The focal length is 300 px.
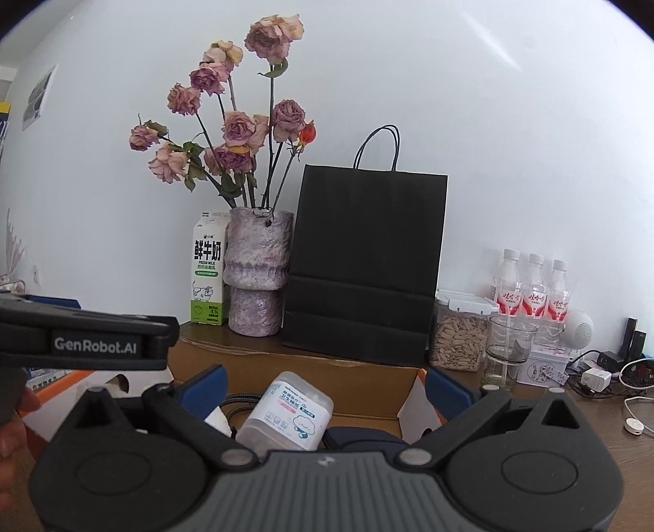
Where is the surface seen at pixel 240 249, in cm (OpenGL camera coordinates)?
(-16.0, 8.5, -53.8)

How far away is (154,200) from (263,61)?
46.8 cm

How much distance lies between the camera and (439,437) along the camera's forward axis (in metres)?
0.06

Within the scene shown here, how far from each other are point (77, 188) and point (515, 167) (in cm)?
135.9

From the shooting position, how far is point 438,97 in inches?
20.30

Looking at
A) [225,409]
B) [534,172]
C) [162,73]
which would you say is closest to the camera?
[225,409]

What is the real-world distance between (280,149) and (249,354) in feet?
1.13

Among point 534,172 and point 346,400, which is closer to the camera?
point 346,400

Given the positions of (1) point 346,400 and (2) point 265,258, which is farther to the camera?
(2) point 265,258

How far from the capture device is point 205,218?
600 millimetres

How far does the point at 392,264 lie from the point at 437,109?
14.29 inches

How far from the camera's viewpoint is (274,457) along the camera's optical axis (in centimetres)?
5.5

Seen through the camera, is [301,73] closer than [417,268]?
No

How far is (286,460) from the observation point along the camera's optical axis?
54mm

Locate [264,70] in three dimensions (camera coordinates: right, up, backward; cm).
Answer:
(-15.3, 55.0, -58.1)

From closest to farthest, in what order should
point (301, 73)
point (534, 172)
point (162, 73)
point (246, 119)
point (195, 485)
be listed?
point (195, 485)
point (246, 119)
point (534, 172)
point (301, 73)
point (162, 73)

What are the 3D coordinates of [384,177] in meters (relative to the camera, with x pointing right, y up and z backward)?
(0.097, 0.202, -0.488)

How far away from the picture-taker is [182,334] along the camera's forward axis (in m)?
0.54

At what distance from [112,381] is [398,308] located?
0.43 metres

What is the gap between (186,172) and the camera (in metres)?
0.49

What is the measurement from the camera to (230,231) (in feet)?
1.80

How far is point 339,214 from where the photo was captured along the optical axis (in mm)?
512

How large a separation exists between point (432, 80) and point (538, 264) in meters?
0.45
